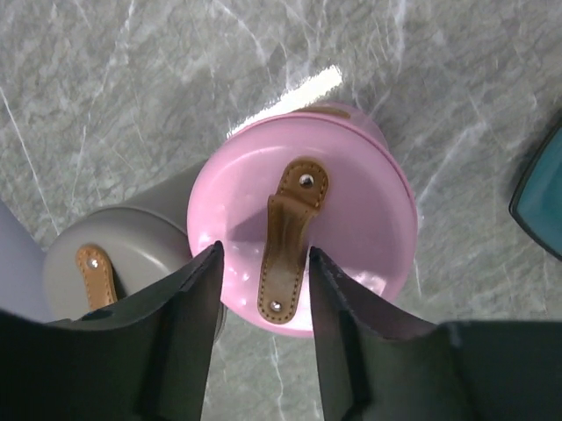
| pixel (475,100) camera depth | 25.9 cm |
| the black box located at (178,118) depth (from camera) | No black box in this image |
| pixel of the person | Not in the image |
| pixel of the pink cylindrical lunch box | (351,219) |
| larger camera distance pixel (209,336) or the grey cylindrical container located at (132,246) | The grey cylindrical container located at (132,246) |
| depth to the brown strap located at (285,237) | 14.0 cm |
